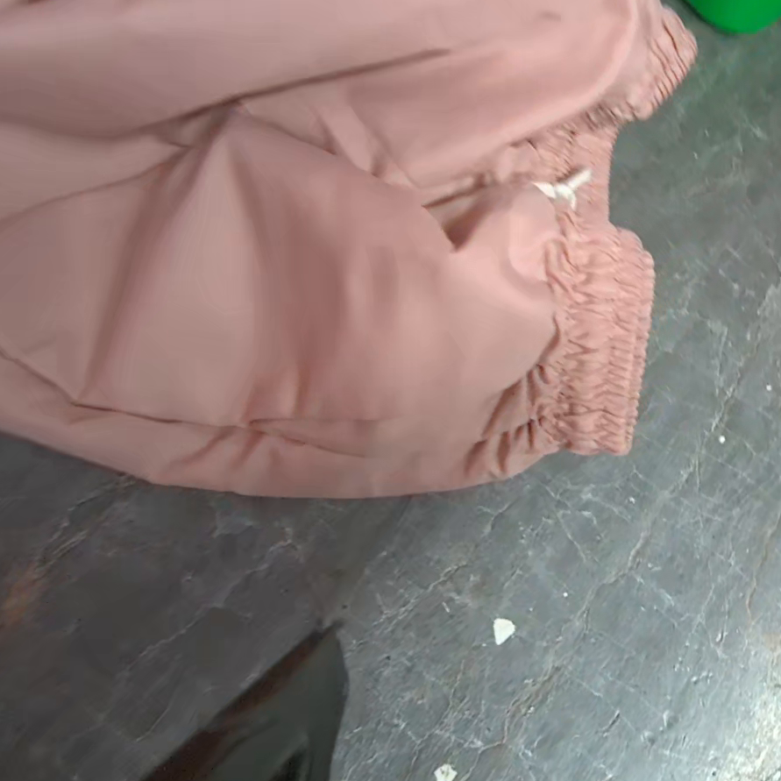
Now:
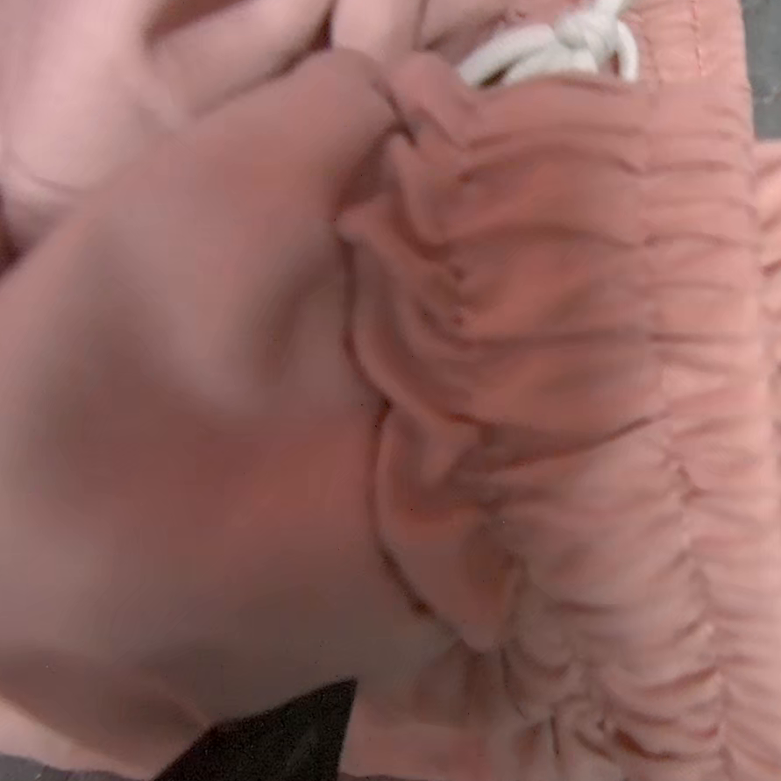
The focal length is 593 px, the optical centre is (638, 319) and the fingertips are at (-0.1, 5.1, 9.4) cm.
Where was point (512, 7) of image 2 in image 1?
[535, 170]
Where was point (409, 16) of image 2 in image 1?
[515, 166]
